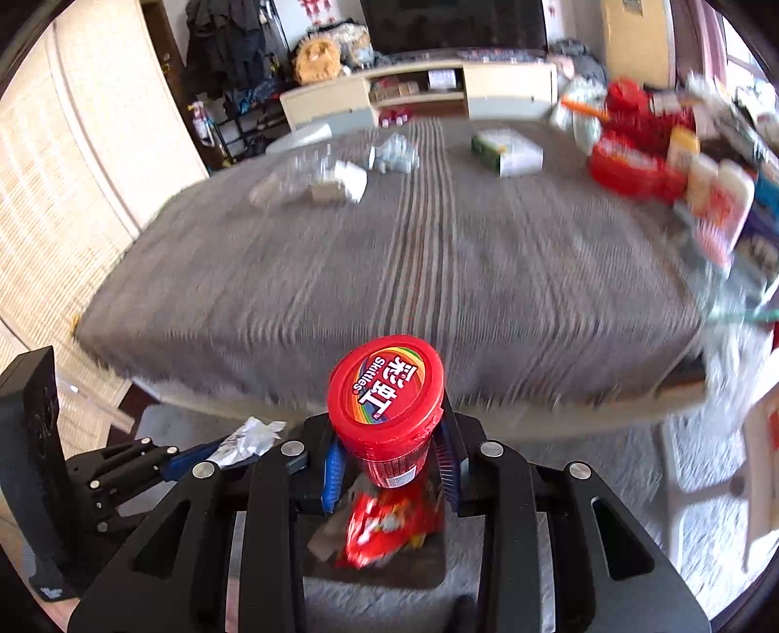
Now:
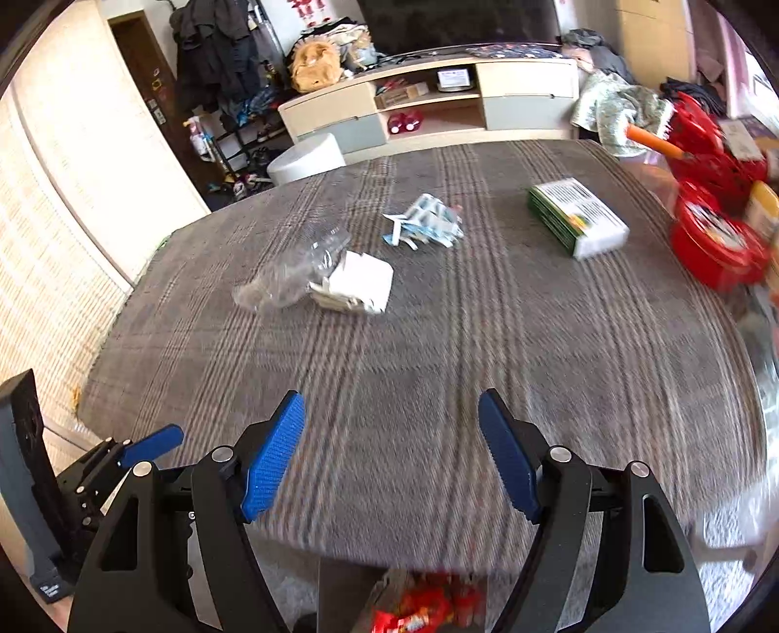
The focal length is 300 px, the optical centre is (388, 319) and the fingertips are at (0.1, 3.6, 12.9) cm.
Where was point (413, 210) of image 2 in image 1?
[385, 144]
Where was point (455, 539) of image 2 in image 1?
[397, 312]
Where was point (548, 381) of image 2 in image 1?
[470, 229]
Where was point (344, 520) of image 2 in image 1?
[314, 310]
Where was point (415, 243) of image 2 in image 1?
[384, 169]
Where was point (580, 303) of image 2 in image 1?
[501, 196]
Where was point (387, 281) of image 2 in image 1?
[362, 184]
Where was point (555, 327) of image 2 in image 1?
[479, 206]
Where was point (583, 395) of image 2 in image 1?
[497, 235]
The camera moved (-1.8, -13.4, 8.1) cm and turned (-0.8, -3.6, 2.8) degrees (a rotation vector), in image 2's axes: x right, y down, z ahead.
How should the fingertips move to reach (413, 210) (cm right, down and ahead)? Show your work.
Match in image 1: (385, 144)
Lens distortion: too large to triangulate
Depth ≈ 28.1 cm
Right of the camera ≈ 2.4 cm
Down from the camera ≈ -10.8 cm
Offset = (right, down, depth) − fingertips = (2.4, -10.8, 28.1) − (0.1, 3.6, 12.9) = (2.3, -14.4, 15.2) cm
Between the fingers? no
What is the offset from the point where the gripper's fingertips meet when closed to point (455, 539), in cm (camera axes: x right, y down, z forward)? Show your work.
Match in image 1: (397, 312)
Lens distortion: too large to triangulate
Depth ≈ 13.3 cm
Right of the camera ≈ 3.8 cm
Down from the camera ≈ 12.4 cm
Offset = (right, down, depth) − fingertips = (3.8, 12.4, 13.3) − (0.1, 3.6, 12.9) = (3.7, 8.8, 0.4) cm
Between the fingers? no
